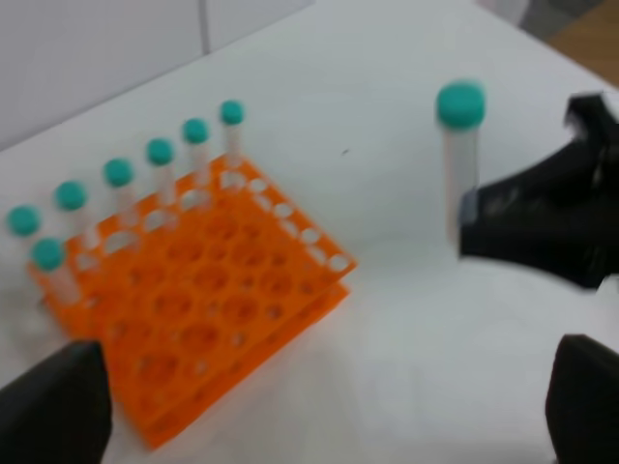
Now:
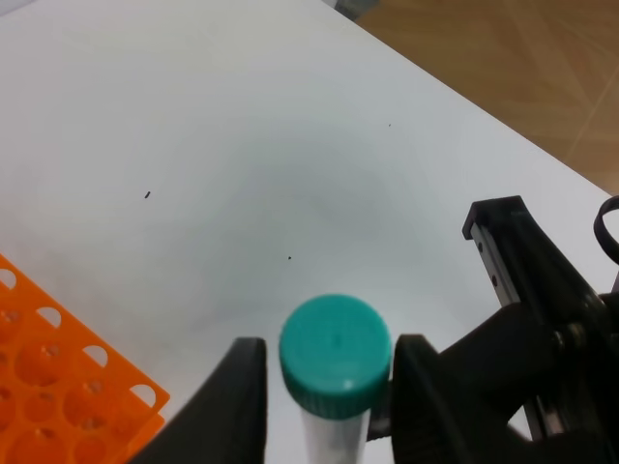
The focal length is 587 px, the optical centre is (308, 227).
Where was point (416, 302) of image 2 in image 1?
hidden
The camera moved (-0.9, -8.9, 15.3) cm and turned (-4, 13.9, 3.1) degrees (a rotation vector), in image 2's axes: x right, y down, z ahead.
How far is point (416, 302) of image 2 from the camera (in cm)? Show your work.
Match in image 1: hidden, so can't triangulate
Estimated depth ≈ 38.5 cm
